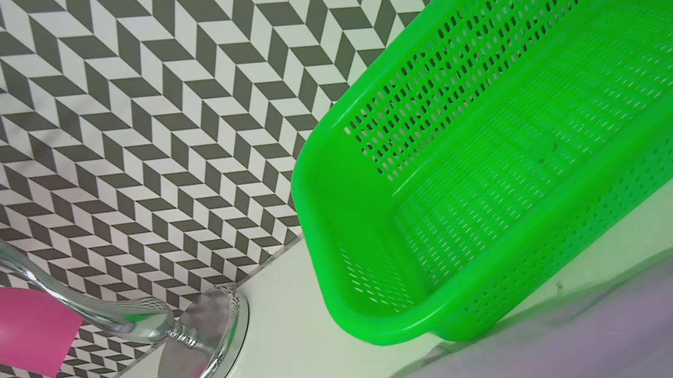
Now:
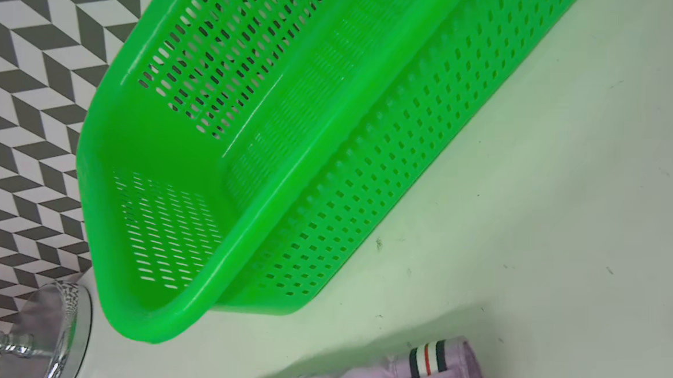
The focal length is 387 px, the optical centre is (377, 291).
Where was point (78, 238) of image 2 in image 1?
[242, 252]
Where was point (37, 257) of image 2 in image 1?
[208, 264]
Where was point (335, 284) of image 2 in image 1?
[513, 322]
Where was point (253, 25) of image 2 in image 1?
[442, 88]
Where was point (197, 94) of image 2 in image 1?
[384, 142]
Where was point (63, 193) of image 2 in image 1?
[244, 213]
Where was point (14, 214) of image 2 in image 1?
[205, 226]
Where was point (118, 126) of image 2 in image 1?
[322, 162]
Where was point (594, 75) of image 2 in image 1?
out of view
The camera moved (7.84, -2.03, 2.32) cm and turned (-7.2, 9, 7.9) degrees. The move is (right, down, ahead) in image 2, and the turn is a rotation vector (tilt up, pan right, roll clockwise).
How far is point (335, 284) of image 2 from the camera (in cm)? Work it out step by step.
In image 1: (513, 322)
Lens distortion: small
Corrected for the turn = (513, 322) rotated by (7.2, -9, -7.9) degrees = (447, 259)
Parallax in x = 447 − 335 = 112 px
Pixels from centre = 447 − 377 = 70 px
Depth = (focal length × move right − pixels from centre × move ahead) ÷ parallax = (387 × 7.84 − 70 × 2.32) ÷ 112 = (3034.08 − 162.4) ÷ 112 = 2871.68 ÷ 112 = 25.6 cm
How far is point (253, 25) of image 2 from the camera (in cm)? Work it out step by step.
In image 1: (442, 88)
Lens distortion: small, but non-square pixels can throw off triangulation
Depth by eye ≈ 31.0 cm
